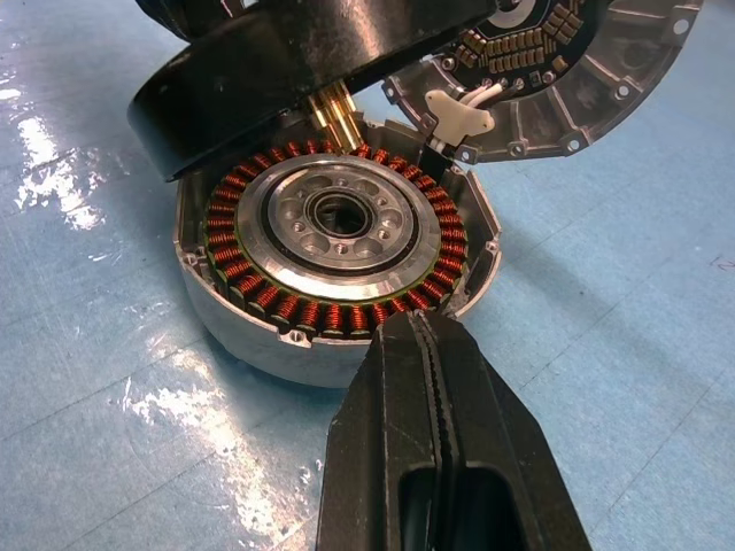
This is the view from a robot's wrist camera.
distance camera to the motor housing at (332, 246) (millimetres): 120
extra depth of the surface at (650, 258) over the surface at (87, 299) (millimetres): 47
the surface at (347, 342)-to-surface at (563, 94) depth gap (millimetres): 25
larger camera distance the surface at (255, 351) or the surface at (395, 361): surface at (255, 351)
the motor housing at (332, 246) ↔ the surface at (87, 299) distance (millimetres): 85
